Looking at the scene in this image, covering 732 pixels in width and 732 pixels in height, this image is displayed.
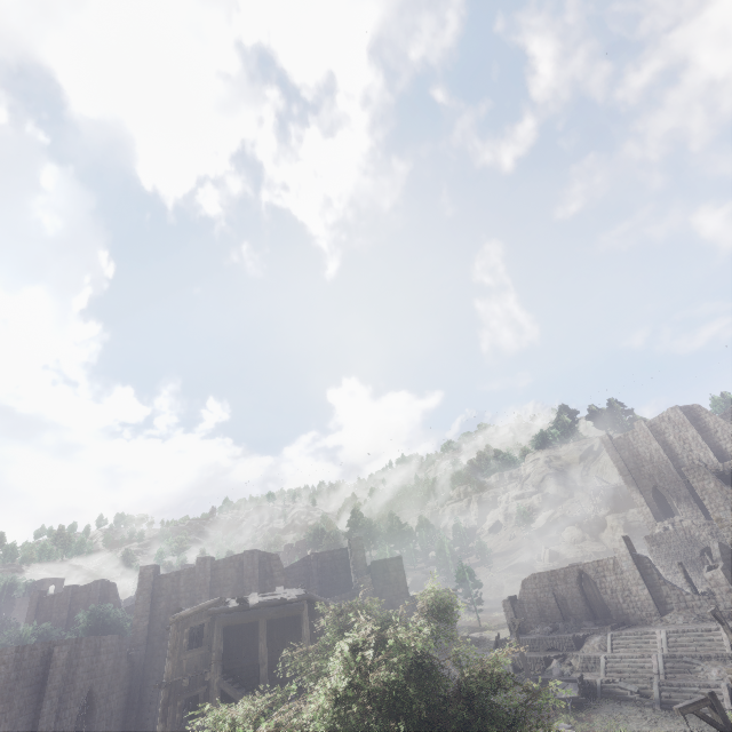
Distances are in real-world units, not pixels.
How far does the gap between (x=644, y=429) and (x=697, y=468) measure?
42.1 ft

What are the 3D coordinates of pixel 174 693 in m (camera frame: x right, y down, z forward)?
(-9.17, 15.68, 17.52)

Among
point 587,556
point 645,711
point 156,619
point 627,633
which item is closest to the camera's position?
point 645,711

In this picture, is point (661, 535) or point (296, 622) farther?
point (661, 535)

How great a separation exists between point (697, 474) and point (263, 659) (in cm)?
4250

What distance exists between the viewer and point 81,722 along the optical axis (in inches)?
1098

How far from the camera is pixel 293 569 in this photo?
42.1 metres

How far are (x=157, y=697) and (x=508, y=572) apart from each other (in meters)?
62.3

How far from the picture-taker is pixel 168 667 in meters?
18.0

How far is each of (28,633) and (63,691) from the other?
30209 mm

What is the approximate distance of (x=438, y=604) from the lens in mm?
7559

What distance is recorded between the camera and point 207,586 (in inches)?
1284

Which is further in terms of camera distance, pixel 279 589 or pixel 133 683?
pixel 133 683

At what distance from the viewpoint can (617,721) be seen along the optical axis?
21016 mm

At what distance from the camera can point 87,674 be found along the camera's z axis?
24609 mm

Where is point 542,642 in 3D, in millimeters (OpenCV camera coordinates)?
(15903, 24858, 32938)

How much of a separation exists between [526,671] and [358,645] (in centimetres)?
2891

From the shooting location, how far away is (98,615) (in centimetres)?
4231

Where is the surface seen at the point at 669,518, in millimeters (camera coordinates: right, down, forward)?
(37595, 18904, 45312)

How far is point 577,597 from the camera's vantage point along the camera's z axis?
34.6m

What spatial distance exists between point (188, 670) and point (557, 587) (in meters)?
33.7

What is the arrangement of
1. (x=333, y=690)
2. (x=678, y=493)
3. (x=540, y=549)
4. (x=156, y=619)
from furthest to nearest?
(x=540, y=549) > (x=678, y=493) > (x=156, y=619) > (x=333, y=690)

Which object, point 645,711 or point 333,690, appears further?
point 645,711
